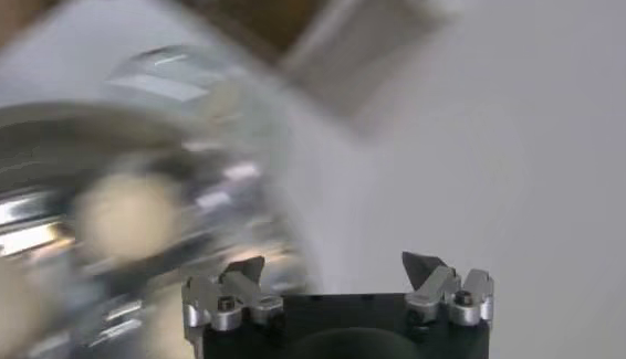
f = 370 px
The spot at x=577, y=71 has a depth from the camera of 45 cm.
The spot at x=607, y=135 has a depth from the camera of 39 cm.
The spot at x=494, y=250 has a depth from the camera of 42 cm.
The spot at x=548, y=249 has a depth from the camera of 37 cm.
The spot at x=564, y=177 has a depth from the camera of 40 cm.
